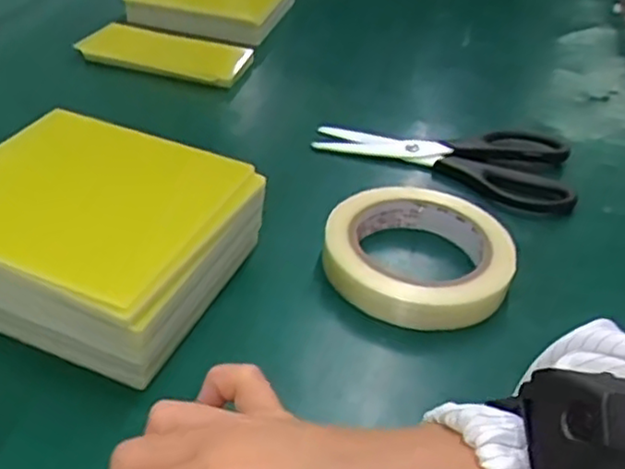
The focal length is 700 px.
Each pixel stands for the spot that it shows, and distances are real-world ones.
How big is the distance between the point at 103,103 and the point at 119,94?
0.015m

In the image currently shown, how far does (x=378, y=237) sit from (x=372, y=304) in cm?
8.3

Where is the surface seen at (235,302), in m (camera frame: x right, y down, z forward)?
(-0.043, 0.038, 0.390)

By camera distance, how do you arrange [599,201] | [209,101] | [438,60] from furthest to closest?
[438,60], [209,101], [599,201]

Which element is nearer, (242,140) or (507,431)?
(507,431)

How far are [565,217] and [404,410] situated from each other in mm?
209

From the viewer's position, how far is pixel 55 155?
1.393ft

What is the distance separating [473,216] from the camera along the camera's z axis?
446 mm

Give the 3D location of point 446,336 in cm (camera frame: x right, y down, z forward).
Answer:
(7.4, 5.6, 39.3)

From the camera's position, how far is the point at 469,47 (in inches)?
28.04

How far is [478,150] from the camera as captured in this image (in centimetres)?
53.2

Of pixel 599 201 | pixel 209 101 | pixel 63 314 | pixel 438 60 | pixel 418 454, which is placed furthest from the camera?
pixel 438 60

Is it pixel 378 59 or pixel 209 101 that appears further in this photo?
pixel 378 59

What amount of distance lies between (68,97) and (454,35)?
0.371 metres

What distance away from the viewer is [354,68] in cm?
82.3

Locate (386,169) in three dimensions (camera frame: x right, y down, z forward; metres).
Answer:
(0.054, -0.048, 0.518)

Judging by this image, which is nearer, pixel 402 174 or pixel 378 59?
pixel 402 174

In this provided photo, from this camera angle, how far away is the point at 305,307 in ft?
1.330

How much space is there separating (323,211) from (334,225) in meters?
0.053

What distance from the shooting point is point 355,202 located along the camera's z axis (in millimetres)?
439

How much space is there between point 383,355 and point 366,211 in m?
0.101

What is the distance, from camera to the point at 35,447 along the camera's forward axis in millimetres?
313

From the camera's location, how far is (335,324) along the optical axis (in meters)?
0.399
